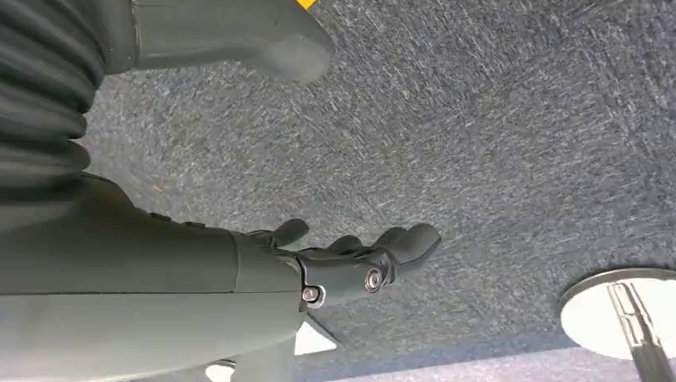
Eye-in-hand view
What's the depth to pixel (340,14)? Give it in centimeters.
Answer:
63 cm
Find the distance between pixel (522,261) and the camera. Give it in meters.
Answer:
0.88 m
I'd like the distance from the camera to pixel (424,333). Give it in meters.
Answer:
1.17 m
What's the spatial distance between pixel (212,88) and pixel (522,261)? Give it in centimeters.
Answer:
85 cm
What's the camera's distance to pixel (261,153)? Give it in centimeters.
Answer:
87 cm
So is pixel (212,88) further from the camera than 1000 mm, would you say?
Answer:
no
